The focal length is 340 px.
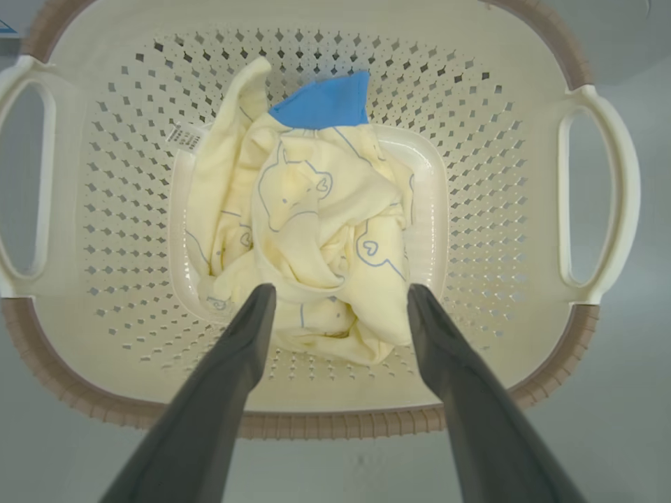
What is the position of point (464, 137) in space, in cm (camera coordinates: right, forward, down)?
(8.8, 23.1, -7.7)

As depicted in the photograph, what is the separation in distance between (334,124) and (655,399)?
17.38 inches

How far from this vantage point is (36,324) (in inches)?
6.76

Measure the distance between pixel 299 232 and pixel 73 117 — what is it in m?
0.148

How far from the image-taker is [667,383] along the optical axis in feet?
1.169

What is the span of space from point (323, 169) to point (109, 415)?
0.533 feet

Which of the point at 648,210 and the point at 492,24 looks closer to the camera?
the point at 492,24

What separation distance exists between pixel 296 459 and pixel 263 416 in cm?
17.9

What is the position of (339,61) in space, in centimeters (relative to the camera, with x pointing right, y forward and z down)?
(0.2, 22.4, -12.6)

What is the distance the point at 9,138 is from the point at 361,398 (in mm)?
346

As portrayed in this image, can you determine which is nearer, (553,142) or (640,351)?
(553,142)

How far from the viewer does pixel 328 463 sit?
313mm

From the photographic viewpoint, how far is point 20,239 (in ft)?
0.917

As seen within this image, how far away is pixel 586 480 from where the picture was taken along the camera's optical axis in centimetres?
34.5

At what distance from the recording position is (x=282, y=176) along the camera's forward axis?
198 millimetres

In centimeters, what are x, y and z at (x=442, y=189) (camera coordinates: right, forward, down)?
(8.2, 26.2, -4.7)

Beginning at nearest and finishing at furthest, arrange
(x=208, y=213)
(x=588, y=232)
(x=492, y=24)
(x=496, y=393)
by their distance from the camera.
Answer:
1. (x=496, y=393)
2. (x=492, y=24)
3. (x=208, y=213)
4. (x=588, y=232)

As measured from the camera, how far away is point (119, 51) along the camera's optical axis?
19.5 centimetres

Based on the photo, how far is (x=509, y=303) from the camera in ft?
0.649

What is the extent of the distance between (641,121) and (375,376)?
0.406 metres

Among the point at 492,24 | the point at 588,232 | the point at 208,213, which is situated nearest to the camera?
the point at 492,24

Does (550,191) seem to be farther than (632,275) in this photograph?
No

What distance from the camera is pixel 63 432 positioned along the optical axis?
0.938 ft
